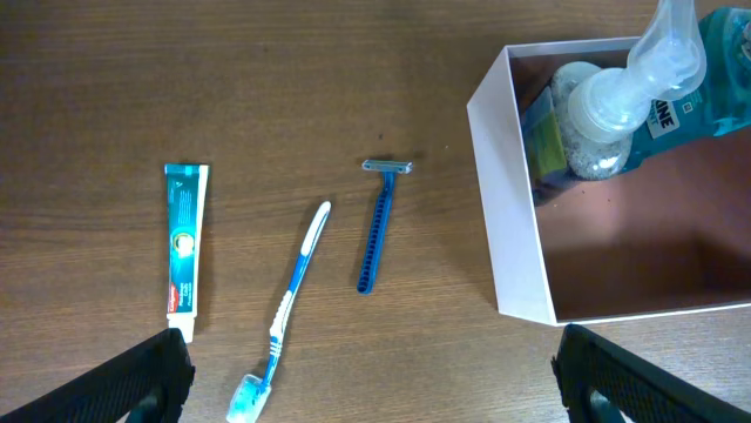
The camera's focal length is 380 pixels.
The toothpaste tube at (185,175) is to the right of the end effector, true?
no
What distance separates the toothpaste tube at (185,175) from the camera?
319 millimeters
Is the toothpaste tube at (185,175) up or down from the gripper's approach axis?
down
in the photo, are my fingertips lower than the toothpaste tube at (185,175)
yes
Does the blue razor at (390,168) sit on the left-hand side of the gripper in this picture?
no
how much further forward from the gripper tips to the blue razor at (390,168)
238 millimeters
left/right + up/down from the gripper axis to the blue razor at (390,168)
right: 12 millimeters / down: 38 millimeters
